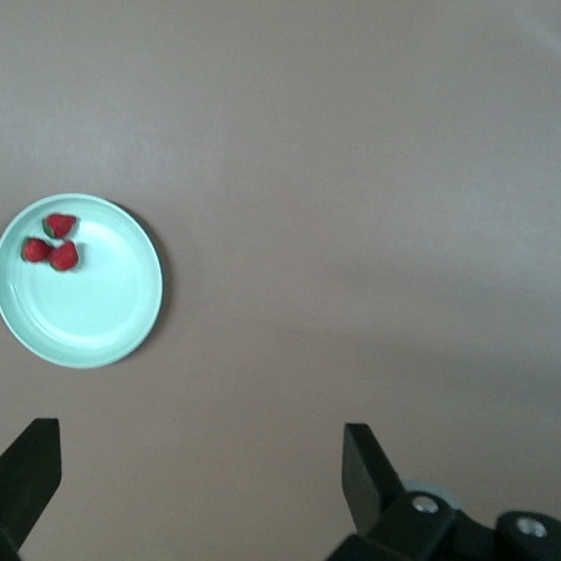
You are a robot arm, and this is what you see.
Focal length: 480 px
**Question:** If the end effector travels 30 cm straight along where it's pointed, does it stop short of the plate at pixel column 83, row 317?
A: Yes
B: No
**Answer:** A

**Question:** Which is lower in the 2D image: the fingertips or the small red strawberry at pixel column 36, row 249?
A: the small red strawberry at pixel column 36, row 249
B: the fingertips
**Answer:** B

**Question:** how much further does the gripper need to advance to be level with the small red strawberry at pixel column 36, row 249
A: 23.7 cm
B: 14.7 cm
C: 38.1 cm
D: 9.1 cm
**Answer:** C

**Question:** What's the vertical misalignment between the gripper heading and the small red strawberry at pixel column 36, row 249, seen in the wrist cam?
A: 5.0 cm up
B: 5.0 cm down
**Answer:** A

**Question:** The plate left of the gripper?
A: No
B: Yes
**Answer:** B

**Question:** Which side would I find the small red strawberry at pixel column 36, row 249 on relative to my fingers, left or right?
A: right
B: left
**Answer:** B

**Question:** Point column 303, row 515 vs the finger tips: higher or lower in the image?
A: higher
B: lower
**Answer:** B

